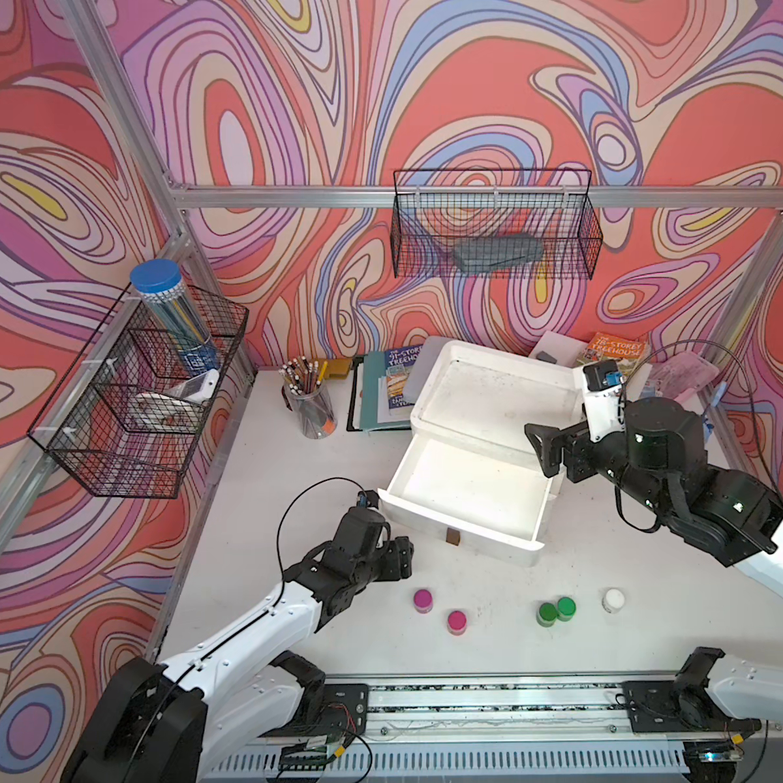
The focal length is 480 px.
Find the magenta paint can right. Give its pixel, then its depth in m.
(457, 622), 0.809 m
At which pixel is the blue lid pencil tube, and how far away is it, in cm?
(159, 281), 70.2 cm
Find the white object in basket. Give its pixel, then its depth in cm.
(192, 390), 74.1 cm
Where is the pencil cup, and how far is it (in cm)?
(303, 378), 100.3 cm
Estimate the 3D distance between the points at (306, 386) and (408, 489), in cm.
35.9
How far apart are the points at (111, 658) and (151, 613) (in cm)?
10.3
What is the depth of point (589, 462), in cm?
58.0
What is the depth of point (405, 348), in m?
1.205
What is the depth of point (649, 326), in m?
1.177
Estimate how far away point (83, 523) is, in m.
0.724
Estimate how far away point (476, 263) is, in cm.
83.3
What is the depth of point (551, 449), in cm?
57.0
